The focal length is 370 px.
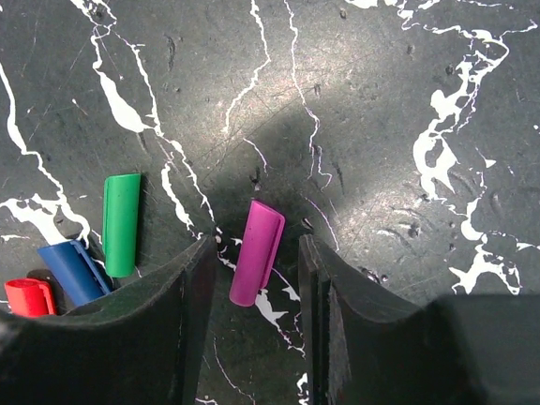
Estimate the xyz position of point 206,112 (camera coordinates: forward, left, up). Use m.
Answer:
(0.144, 0.025, 0.035)

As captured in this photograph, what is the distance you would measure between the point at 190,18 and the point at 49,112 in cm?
6.7

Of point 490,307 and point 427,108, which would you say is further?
point 427,108

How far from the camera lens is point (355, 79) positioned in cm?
14.1

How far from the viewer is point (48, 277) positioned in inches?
6.19

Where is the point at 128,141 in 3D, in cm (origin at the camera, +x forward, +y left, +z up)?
(14.7, 5.6, 2.4)

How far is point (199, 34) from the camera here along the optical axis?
139 millimetres

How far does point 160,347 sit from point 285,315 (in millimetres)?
95

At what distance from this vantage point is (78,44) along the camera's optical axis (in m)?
0.141

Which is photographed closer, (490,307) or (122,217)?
(490,307)

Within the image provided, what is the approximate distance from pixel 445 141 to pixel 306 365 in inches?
4.39

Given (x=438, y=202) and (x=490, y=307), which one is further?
(x=438, y=202)

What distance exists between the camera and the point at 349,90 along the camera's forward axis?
0.142 meters

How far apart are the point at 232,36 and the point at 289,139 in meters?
0.044

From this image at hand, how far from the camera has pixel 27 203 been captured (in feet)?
0.499

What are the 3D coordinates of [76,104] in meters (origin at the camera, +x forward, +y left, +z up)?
(0.145, 0.076, 0.038)

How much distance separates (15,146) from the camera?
0.148 m

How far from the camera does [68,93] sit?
0.144 metres

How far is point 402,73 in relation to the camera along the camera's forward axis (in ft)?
0.459

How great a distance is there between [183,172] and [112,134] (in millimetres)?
32
